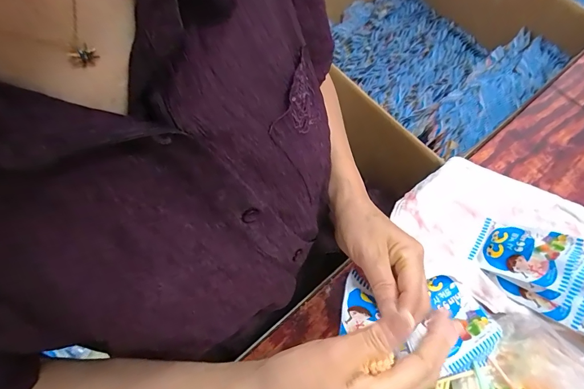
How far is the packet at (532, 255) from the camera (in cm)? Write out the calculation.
Edges: (475, 240), (576, 268)
Real span ≈ 11.5 cm
Apparent span = √((576 - 475)² + (268 - 240)²) = 105 px
Focal length ≈ 360 px
Distance = focal length · real span / apparent span = 360 · 11.5 / 105 = 39.4 cm
